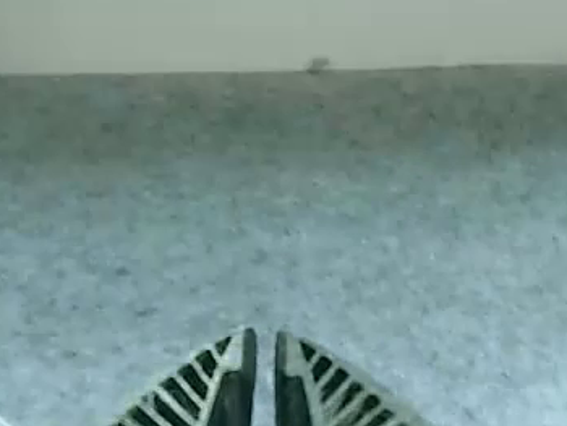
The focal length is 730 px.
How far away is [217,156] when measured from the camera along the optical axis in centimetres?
38.1

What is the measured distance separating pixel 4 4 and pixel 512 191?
0.310 meters

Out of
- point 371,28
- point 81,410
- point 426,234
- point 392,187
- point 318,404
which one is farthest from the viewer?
point 371,28

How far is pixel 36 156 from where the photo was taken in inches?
15.28

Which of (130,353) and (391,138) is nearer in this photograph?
(130,353)

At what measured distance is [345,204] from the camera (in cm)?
34.4

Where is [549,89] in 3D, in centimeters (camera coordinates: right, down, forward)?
(15.4, -7.1, 41.6)

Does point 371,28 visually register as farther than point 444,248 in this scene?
Yes

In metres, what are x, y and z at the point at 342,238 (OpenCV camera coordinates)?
(0.026, 0.012, 0.324)

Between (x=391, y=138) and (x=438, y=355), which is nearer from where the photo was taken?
(x=438, y=355)

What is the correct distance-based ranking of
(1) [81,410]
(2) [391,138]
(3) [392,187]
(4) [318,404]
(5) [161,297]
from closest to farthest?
(4) [318,404] → (1) [81,410] → (5) [161,297] → (3) [392,187] → (2) [391,138]

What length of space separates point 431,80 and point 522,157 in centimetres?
8.9

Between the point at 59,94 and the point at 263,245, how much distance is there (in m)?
0.190

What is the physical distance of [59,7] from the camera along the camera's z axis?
0.437m

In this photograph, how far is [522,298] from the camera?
29.1cm

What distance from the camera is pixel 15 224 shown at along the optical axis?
0.343m

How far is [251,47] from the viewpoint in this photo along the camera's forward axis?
44.7 cm

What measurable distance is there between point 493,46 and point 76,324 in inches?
11.72

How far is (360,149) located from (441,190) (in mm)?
51

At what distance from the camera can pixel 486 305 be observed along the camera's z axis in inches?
11.38

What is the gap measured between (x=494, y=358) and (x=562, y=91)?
0.211 m

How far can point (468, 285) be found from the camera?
0.298 meters

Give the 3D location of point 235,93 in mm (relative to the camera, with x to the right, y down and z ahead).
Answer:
(-28, -71, 432)
